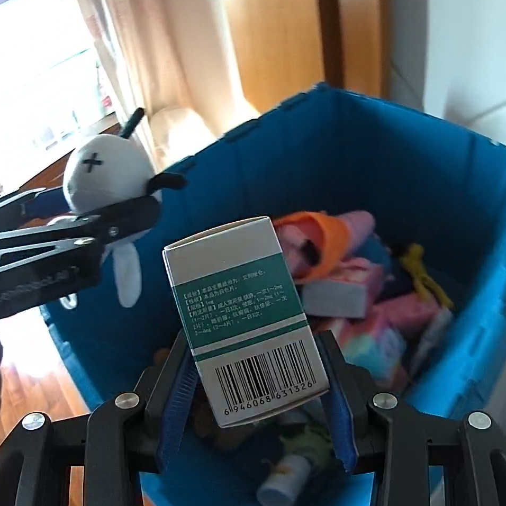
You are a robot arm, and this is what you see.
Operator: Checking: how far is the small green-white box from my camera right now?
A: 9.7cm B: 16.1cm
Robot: A: 9.7cm
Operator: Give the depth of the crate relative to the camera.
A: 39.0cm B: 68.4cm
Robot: A: 39.0cm
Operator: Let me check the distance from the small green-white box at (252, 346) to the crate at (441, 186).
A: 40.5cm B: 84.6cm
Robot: A: 40.5cm
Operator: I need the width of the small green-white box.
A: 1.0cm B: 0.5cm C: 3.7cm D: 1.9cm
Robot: C: 3.7cm
